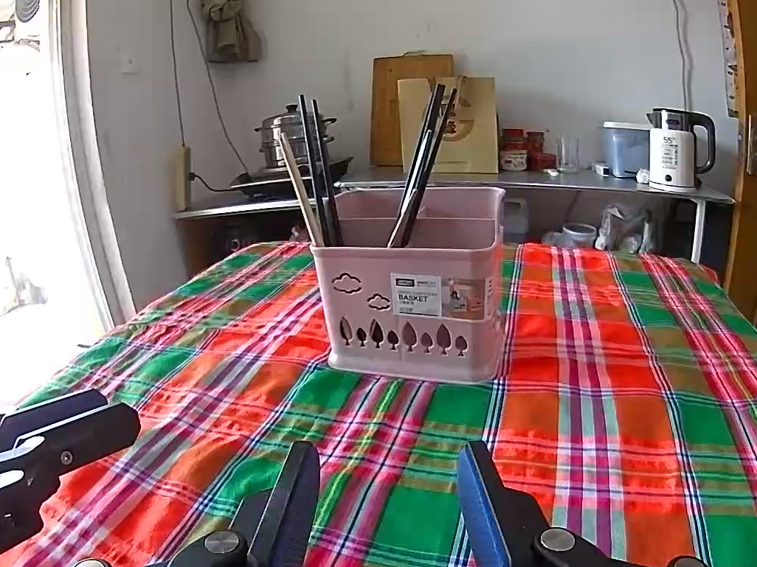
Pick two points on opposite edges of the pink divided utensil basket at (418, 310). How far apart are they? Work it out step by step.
Actual size ≈ 14.4 cm
Edges: (318, 283), (500, 285)
Size in pixels = √((500 − 318)² + (285 − 283)²) = 182 px
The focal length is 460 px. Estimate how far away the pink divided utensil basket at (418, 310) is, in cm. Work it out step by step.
Depth = focal length × actual size ÷ size in pixels = 460 × 14.4 ÷ 182 = 36.4 cm
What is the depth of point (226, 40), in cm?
147.9
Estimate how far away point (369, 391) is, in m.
0.360
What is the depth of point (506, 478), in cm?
26.0
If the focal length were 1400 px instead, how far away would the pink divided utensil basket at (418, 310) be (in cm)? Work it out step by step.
Depth = focal length × actual size ÷ size in pixels = 1400 × 14.4 ÷ 182 = 110.8 cm
